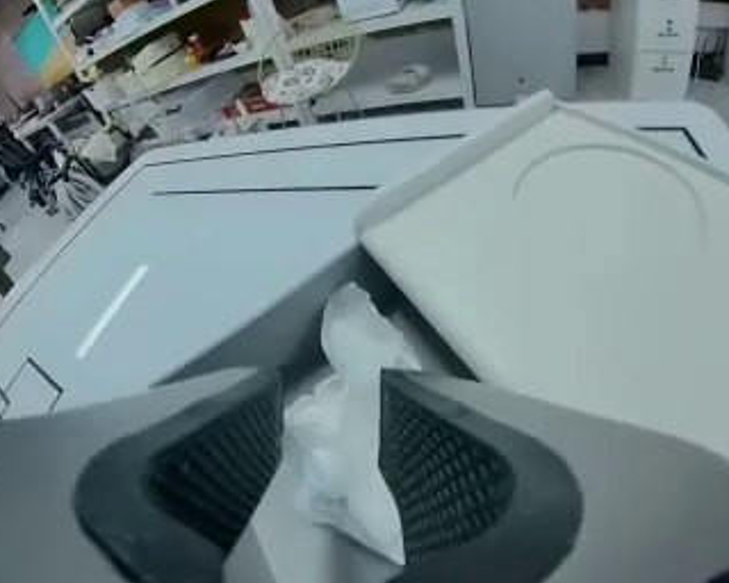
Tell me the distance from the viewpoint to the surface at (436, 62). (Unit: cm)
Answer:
That's 177.5 centimeters.
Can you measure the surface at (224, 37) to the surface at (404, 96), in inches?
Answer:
They're about 62.1 inches apart.
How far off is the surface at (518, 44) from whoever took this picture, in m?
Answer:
The depth is 1.320 meters.
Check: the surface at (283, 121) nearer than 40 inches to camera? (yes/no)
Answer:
no
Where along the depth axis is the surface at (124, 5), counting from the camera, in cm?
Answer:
It's 141.7 centimeters away.
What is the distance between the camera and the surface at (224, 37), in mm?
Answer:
The surface at (224, 37) sits about 2008 millimeters away.
